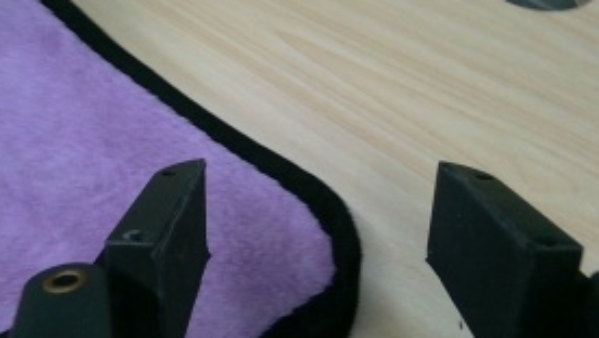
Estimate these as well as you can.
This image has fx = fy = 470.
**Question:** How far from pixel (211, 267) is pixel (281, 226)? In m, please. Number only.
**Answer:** 0.021

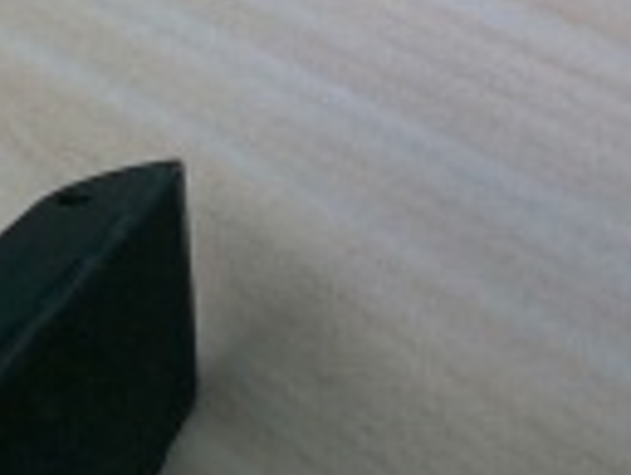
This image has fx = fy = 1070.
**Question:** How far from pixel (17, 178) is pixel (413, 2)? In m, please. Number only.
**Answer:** 0.047

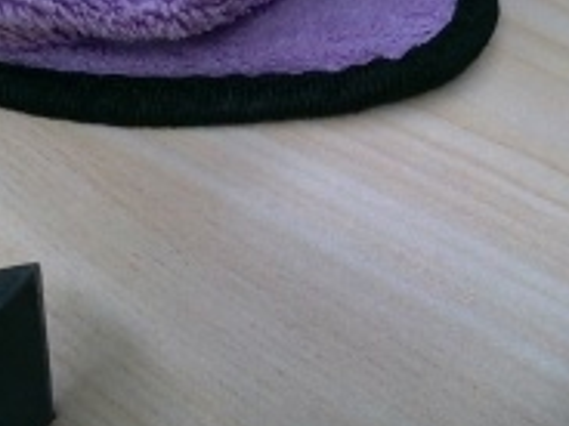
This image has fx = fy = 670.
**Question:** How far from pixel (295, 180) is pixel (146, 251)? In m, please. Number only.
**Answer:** 0.028

